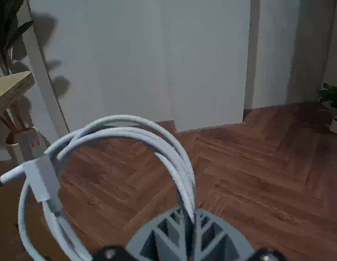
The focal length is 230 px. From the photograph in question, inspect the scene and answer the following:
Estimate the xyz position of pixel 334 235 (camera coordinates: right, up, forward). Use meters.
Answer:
(0.684, -0.429, 0.784)

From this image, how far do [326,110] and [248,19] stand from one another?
1.033 m

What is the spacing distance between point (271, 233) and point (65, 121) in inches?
60.14

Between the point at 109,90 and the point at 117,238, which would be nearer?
the point at 117,238

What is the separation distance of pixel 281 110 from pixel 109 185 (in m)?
1.410

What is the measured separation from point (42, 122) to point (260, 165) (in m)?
1.391

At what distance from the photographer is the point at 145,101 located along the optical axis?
1684mm

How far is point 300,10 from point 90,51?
1.483m

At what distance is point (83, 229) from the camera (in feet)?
3.178

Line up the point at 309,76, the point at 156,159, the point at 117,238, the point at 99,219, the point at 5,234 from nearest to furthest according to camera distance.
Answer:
the point at 5,234 < the point at 117,238 < the point at 99,219 < the point at 156,159 < the point at 309,76

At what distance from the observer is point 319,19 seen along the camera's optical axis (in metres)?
1.504

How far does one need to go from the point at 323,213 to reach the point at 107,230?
3.164ft

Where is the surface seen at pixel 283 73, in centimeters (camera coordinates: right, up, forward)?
(89.8, 46.4, 169.1)

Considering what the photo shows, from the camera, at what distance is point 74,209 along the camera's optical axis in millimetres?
1078

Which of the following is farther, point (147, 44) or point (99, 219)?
point (147, 44)

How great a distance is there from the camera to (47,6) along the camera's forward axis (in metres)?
1.313

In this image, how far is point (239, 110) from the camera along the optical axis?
1590 millimetres

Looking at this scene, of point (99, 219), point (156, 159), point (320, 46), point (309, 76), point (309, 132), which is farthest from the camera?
point (309, 76)

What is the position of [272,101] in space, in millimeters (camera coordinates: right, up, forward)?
(861, 250, 1807)

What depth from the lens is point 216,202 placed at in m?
1.023

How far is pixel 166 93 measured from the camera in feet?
5.495

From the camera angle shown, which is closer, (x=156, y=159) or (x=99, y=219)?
(x=99, y=219)

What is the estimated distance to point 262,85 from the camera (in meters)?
1.721
